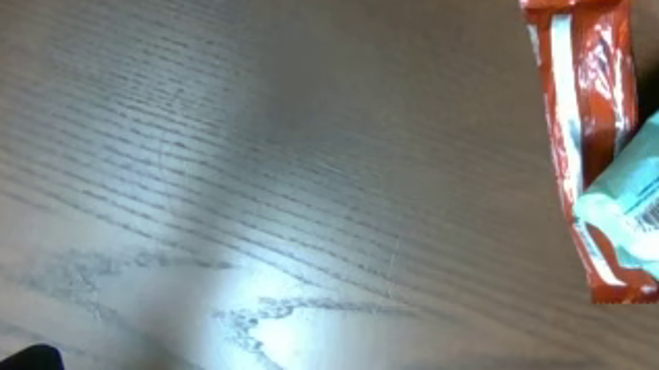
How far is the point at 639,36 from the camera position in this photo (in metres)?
0.310

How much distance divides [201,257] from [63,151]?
8.5cm

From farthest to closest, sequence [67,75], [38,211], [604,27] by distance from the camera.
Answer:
[38,211], [67,75], [604,27]

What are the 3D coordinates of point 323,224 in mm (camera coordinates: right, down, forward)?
(-2, 20, 349)

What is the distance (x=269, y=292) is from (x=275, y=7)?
0.494 ft

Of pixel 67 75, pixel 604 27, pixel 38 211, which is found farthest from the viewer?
pixel 38 211

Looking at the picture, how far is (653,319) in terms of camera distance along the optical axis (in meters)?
0.375

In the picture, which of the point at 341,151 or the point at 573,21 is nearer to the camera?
the point at 573,21

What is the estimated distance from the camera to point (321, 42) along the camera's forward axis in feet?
1.020

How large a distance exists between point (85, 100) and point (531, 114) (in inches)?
8.43

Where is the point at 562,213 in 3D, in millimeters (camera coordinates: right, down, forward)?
(124, 15, 347)

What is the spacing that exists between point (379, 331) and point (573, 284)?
111 mm

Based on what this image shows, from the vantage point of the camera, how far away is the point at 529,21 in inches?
11.90

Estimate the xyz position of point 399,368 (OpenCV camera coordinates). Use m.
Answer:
(0.041, 0.104, 0.386)

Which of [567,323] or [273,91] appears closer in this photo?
[273,91]

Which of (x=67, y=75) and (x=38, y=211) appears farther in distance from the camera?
(x=38, y=211)

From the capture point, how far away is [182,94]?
0.321 metres

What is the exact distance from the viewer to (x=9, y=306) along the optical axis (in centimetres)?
36.7

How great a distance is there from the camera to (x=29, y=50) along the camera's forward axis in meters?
0.313

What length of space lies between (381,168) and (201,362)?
0.493ft

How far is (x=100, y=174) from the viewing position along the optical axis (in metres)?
0.337

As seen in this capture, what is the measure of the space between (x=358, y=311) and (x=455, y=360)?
0.066 m

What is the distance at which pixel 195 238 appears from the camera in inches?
13.84
